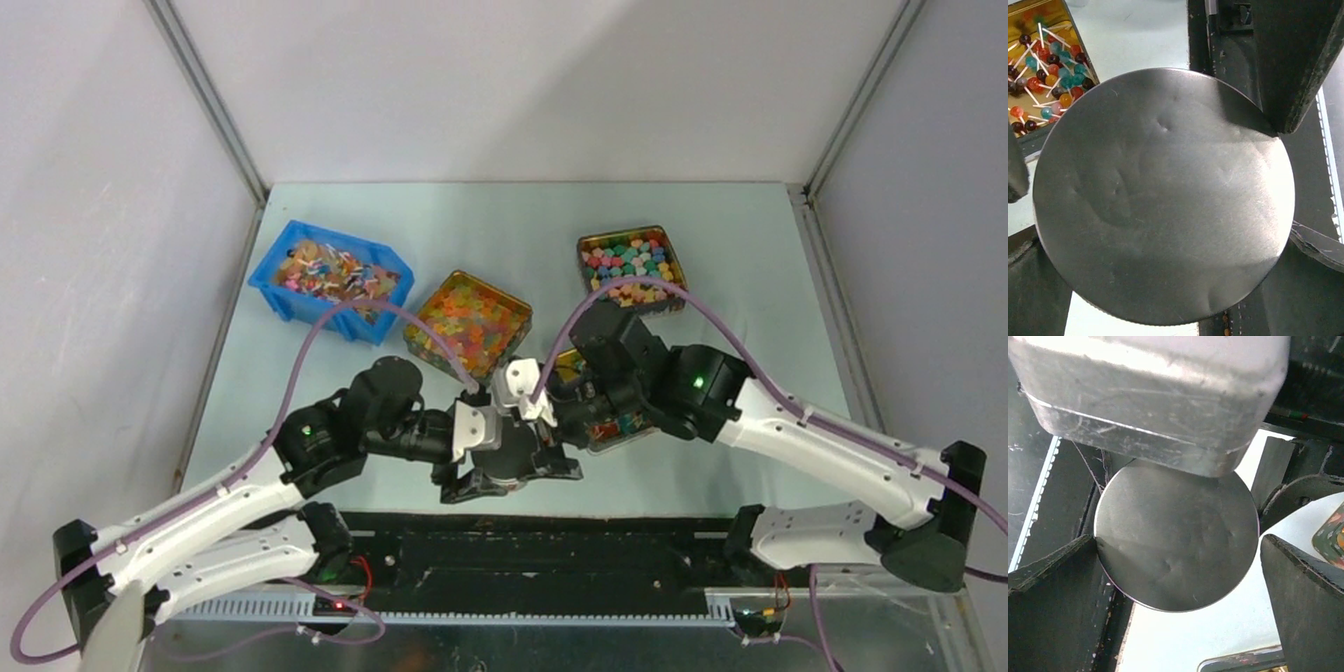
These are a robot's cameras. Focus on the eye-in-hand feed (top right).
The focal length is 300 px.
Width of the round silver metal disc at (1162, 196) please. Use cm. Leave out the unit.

8.0

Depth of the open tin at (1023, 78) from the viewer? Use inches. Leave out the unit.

14.5

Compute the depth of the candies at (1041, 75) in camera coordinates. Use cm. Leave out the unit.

36.8

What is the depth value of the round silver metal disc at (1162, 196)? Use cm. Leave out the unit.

9.3

